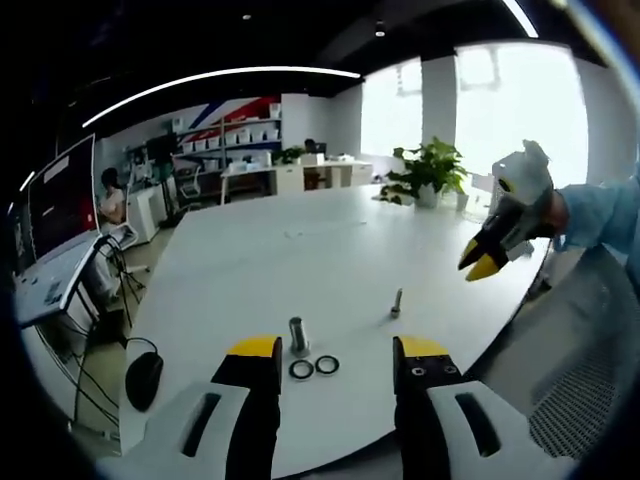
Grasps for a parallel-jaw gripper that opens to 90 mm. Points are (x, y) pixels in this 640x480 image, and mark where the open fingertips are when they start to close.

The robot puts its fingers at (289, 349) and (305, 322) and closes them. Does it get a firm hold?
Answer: Yes

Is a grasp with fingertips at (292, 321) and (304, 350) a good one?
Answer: Yes

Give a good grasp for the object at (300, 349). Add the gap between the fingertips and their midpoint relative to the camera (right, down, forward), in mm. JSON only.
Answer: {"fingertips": [[284, 339], [313, 334]], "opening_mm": 41, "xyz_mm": [-50, 130, 275]}

